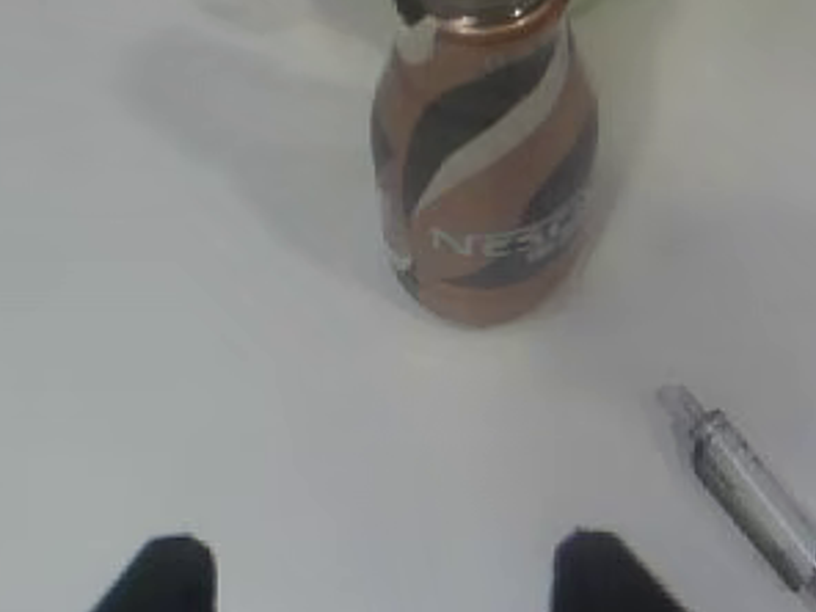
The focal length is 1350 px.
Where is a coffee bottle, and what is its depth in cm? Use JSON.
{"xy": [483, 114], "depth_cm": 29.5}
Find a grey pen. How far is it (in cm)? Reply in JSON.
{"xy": [798, 547], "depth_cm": 35.0}
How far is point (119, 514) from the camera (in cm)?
37.9
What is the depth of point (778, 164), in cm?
40.5
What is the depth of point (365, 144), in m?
0.419
